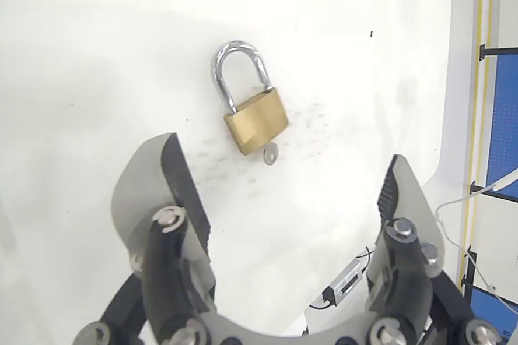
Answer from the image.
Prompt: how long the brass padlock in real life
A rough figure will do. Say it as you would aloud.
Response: four inches

